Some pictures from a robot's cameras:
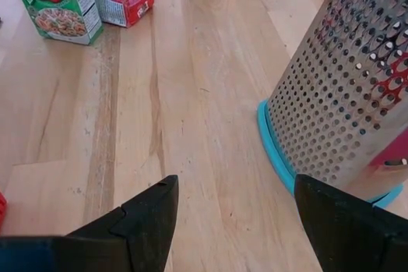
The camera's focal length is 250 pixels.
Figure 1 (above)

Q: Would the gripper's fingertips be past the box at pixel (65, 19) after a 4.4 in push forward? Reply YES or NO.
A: NO
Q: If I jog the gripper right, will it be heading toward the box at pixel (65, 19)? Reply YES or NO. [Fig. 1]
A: NO
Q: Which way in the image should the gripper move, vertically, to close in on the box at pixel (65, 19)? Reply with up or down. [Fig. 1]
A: up
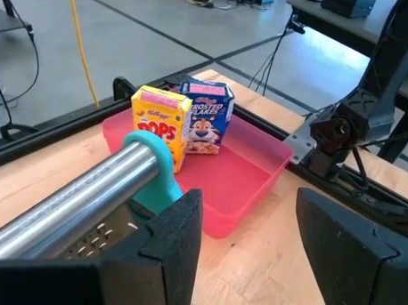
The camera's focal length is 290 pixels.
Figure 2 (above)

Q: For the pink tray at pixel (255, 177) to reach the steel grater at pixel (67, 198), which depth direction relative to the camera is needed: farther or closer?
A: closer
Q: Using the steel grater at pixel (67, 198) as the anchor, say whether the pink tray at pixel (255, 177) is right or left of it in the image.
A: right
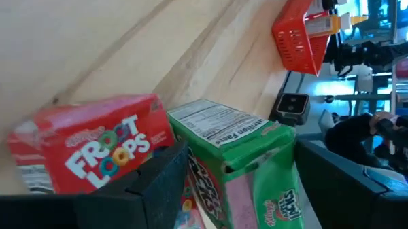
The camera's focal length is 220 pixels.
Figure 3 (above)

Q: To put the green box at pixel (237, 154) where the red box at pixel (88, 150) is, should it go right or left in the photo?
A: left
